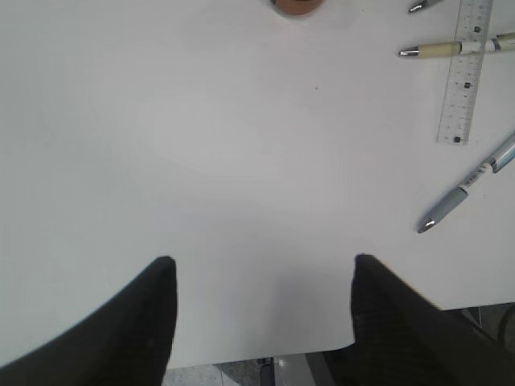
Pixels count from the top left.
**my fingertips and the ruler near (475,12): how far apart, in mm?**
366mm.

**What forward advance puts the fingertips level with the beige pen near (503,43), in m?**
0.285m.

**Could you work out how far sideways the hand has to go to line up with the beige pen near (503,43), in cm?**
21.9cm right.

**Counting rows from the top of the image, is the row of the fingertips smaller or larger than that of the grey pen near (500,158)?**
Larger.

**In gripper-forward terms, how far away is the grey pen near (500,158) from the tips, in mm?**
245mm.

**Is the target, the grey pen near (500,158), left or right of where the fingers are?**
Right.

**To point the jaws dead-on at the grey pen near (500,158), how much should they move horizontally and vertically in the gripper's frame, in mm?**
214mm right; 39mm down.

